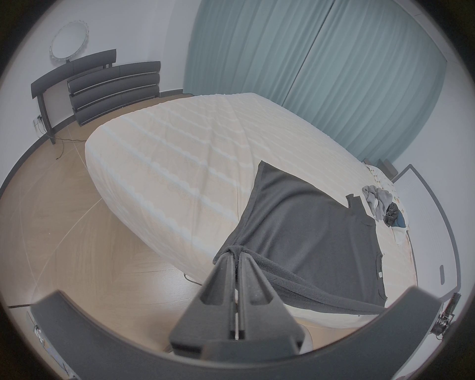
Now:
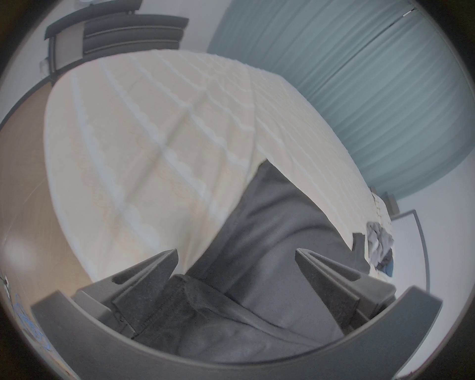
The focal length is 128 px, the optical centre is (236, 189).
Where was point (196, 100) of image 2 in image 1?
[209, 137]
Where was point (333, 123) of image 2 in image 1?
[310, 116]
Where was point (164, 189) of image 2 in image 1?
[216, 185]
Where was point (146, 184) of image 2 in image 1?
[207, 185]
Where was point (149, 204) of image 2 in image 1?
[212, 193]
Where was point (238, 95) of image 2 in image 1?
[231, 125]
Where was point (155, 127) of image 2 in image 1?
[197, 157]
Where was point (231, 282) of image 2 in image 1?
[264, 221]
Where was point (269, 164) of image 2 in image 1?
[263, 163]
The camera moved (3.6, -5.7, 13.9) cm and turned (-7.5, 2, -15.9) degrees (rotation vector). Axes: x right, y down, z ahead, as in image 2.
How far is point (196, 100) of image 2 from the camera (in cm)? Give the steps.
Same point in image 1: (209, 137)
Lens distortion: too large to triangulate
Depth ≈ 20.7 cm
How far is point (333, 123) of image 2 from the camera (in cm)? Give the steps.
Same point in image 1: (310, 116)
Lens distortion: too large to triangulate
Depth ≈ 106.1 cm
